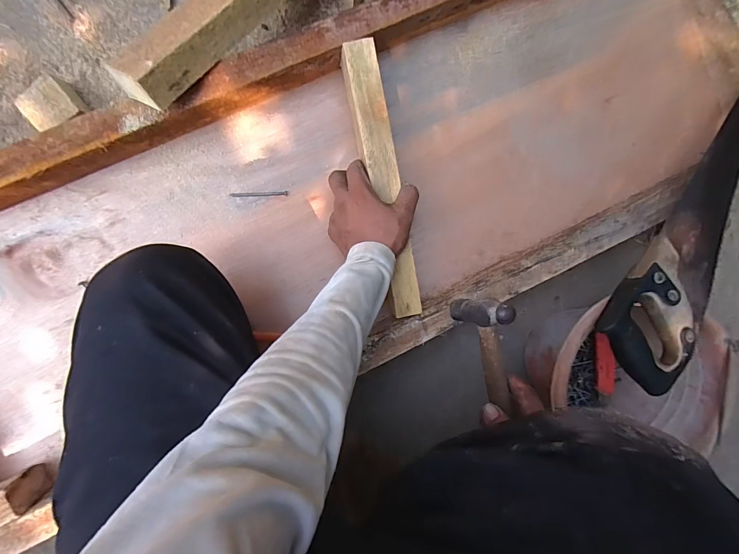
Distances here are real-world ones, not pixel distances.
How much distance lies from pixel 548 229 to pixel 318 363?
1.387 ft

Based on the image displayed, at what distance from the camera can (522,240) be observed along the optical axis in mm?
532

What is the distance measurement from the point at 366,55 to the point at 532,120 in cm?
26.4

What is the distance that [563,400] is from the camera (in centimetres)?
43.5

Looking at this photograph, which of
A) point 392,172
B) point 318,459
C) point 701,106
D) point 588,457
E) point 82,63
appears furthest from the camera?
point 701,106

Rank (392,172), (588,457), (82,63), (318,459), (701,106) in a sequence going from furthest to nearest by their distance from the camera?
(701,106)
(82,63)
(392,172)
(318,459)
(588,457)

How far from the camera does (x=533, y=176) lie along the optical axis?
20.80 inches

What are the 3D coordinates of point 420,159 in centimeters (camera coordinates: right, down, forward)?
(7.2, -16.7, 50.3)

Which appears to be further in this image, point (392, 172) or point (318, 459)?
point (392, 172)

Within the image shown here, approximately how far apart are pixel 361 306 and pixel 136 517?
0.751 feet

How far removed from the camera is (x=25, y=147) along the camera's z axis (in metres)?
0.382

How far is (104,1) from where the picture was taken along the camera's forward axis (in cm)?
47.8

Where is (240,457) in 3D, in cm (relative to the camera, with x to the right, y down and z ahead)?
(-7.7, 10.8, 21.2)

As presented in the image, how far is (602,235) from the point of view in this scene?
19.20 inches

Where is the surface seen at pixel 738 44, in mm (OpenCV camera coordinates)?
(521, -328, 500)

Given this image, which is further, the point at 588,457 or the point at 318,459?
the point at 318,459

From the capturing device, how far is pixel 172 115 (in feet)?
1.305

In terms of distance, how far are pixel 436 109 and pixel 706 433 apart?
577 millimetres

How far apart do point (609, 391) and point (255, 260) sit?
0.578m

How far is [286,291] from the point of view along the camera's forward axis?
0.490 meters

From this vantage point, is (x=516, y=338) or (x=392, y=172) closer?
(x=392, y=172)

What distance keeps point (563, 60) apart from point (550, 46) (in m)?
0.027

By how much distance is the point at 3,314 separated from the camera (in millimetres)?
439
